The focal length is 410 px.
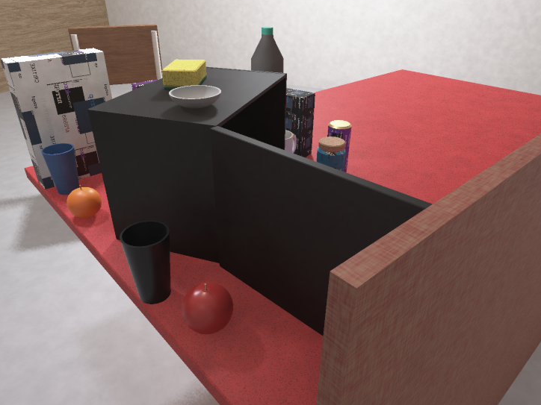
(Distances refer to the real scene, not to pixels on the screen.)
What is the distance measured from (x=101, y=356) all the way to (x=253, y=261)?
3.201 ft

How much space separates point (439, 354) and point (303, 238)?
19.9cm

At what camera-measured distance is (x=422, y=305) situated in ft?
1.09

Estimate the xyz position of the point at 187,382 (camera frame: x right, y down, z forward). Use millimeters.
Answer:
(-253, 554, 1248)

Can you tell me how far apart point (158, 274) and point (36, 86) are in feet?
1.76

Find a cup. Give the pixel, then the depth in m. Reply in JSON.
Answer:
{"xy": [62, 166], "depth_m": 0.873}

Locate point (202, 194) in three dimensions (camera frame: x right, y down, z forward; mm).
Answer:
(-109, -13, 647)

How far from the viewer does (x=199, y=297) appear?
0.54 metres

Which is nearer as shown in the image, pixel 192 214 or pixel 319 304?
pixel 319 304

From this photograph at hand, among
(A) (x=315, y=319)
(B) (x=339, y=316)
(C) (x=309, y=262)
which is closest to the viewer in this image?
(B) (x=339, y=316)

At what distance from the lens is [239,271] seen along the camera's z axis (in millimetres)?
658

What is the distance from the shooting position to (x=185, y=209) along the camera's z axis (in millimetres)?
674

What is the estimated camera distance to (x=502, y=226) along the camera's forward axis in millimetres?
412

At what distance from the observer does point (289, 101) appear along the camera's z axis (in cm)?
102.3

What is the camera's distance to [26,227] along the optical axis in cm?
197.6

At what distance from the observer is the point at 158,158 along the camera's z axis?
25.23 inches

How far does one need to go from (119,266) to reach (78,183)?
0.33 meters

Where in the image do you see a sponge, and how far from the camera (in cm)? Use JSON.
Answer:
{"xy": [184, 73], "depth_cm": 73.0}

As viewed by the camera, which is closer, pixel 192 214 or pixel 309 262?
pixel 309 262

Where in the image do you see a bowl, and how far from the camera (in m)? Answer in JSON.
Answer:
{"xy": [195, 94], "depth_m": 0.688}
